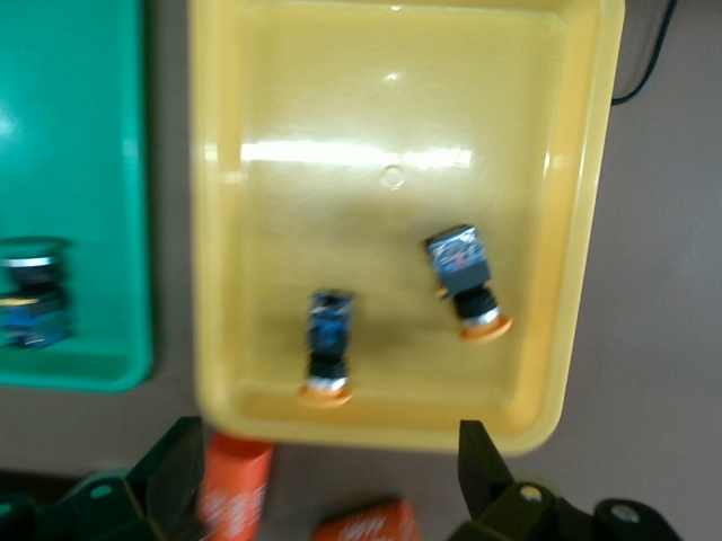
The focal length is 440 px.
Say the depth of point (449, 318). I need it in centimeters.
I'd say 33.4 centimeters.

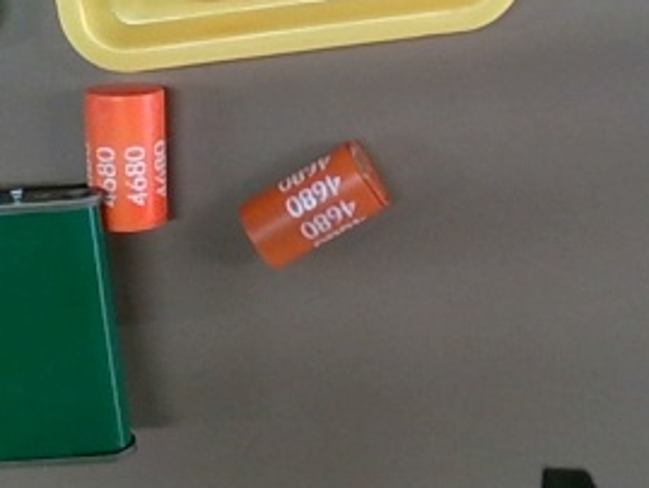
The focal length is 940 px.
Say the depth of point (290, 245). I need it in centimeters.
I'd say 56.7 centimeters.

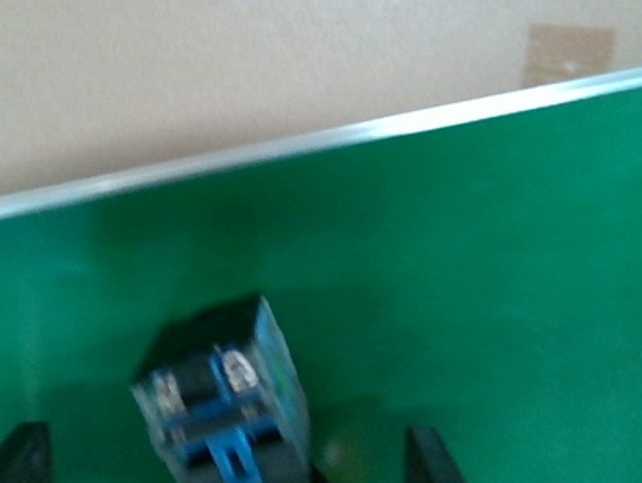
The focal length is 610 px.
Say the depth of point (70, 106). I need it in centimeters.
I'd say 20.8 centimeters.

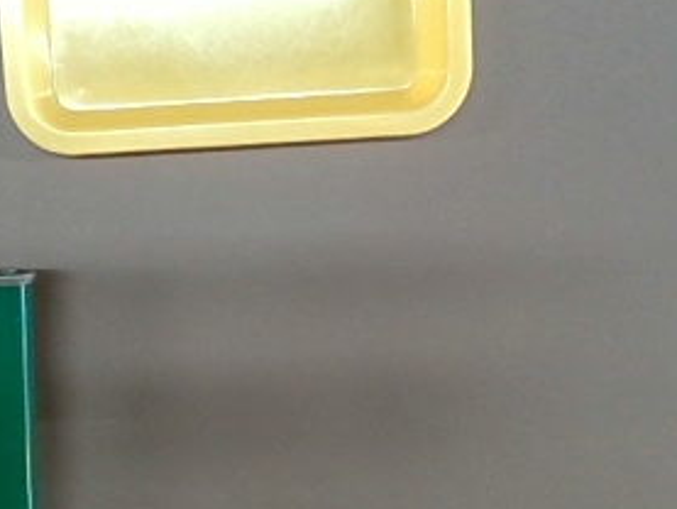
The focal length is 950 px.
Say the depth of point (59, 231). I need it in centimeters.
I'd say 55.4 centimeters.

